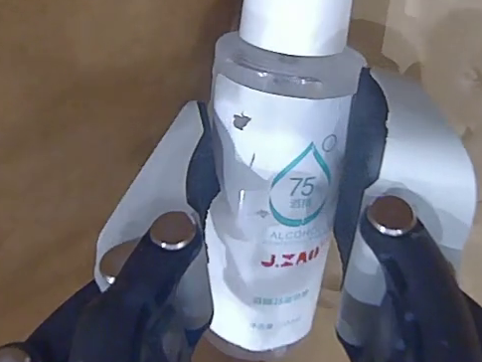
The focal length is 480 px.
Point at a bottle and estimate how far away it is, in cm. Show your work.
Position in the image: (285, 79)
Endpoints: (213, 80), (349, 106)
Size in the image = sqrt((349 - 213)^2 + (106 - 80)^2) = 138 px
True size ≈ 3.3 cm
Distance = focal length * true size / size in the image = 480 * 3.3 / 138 = 11.5 cm
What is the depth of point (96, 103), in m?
0.107
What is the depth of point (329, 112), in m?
0.111
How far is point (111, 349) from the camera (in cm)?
6.7
